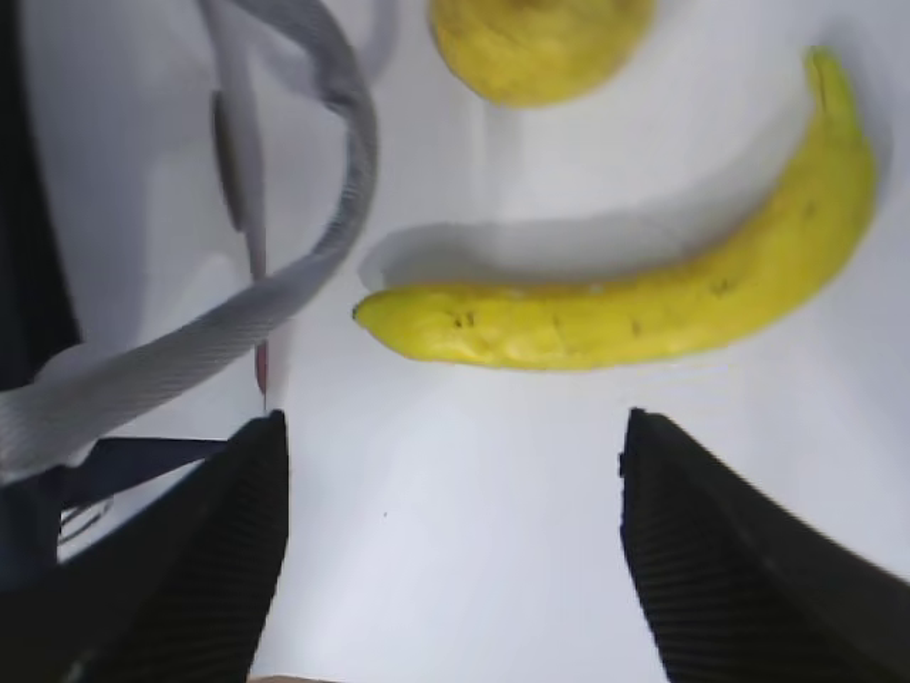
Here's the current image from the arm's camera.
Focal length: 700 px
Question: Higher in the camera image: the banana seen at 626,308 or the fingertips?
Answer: The banana seen at 626,308.

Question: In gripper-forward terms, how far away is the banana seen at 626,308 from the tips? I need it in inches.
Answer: 6 in.

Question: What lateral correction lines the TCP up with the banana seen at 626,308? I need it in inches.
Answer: Right by 3 in.

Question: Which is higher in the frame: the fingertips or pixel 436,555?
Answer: The fingertips.

